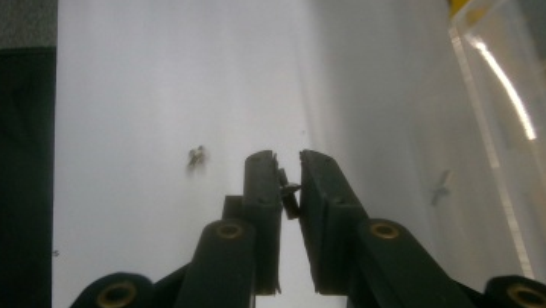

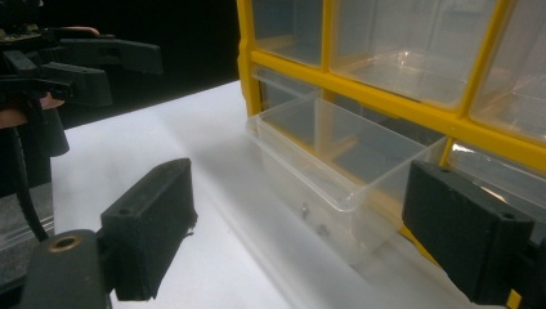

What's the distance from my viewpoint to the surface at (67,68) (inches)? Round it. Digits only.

7

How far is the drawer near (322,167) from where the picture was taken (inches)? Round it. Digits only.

7

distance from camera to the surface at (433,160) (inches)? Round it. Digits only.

7

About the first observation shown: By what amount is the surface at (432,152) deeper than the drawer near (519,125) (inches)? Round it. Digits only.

4

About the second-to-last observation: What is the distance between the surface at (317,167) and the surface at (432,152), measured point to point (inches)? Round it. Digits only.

5

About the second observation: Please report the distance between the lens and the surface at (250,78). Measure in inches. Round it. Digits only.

14

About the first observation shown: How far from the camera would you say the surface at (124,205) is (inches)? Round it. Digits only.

7

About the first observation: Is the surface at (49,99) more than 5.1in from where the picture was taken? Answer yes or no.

Yes.

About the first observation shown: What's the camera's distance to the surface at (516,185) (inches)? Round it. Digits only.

4

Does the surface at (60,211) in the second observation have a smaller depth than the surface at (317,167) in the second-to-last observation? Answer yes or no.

No.

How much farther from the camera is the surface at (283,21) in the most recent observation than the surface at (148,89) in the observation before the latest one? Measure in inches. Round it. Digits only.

4

